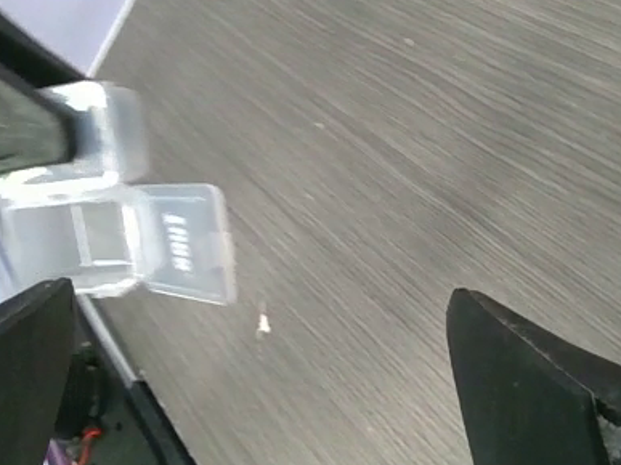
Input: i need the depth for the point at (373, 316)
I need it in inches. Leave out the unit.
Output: 15
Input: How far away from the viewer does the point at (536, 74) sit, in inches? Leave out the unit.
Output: 14
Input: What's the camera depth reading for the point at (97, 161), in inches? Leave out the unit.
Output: 7
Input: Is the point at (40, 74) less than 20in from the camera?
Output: Yes
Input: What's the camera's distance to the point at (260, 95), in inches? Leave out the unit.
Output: 19
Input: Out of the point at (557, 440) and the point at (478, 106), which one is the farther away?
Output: point at (478, 106)
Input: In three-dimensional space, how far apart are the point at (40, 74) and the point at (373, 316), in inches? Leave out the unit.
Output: 9
